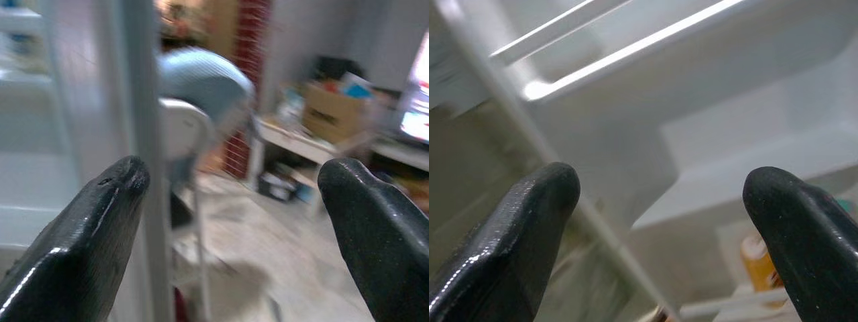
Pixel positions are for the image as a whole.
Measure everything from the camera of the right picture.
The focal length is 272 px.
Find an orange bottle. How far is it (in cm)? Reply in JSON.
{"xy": [758, 260], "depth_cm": 43.2}
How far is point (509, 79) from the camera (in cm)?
23.8
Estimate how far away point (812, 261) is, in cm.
6.6
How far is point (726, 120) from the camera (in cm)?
34.1
